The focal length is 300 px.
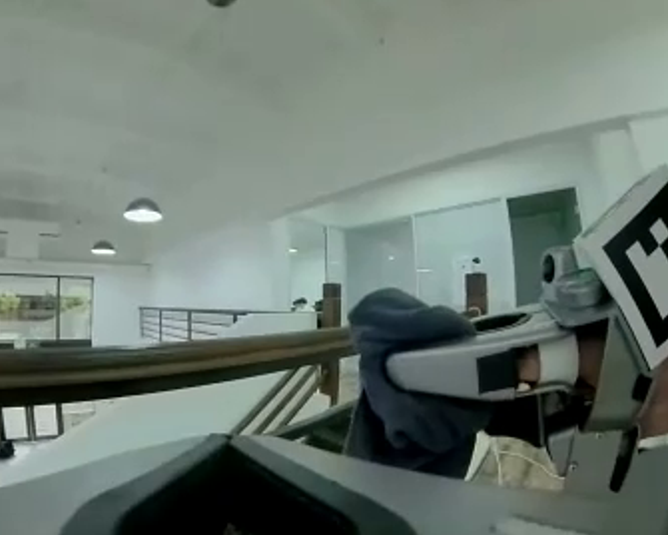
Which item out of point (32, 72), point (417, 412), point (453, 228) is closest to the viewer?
point (417, 412)

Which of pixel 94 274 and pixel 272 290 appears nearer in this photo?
pixel 272 290

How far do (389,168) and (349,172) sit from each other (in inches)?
16.04

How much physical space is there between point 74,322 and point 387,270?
7.228 meters

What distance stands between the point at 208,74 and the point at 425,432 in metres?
3.722

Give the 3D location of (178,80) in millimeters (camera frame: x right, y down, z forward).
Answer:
(-1551, -2130, 2776)

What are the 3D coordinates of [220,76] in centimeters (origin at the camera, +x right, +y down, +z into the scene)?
(-110.3, -214.5, 291.6)

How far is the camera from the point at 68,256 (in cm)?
524.1

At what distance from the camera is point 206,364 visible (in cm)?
44.1

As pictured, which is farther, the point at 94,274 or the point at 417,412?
the point at 94,274

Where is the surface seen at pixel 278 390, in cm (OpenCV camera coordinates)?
(-42.8, 103.7, 242.4)

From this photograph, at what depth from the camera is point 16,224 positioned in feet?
11.201

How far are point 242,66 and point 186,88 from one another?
0.700 meters

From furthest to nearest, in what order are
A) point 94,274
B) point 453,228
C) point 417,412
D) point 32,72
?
point 94,274
point 453,228
point 32,72
point 417,412

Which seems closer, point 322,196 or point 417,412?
point 417,412

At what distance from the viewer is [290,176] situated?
132.64 inches

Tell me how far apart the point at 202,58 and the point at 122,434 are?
3495mm

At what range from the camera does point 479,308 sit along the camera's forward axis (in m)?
2.181

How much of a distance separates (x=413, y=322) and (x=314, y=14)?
125.42 inches

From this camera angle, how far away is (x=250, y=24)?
2382 mm

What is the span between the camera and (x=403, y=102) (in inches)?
100.55

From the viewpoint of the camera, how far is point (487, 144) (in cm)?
218.0

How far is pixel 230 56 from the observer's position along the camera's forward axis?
2.706 m
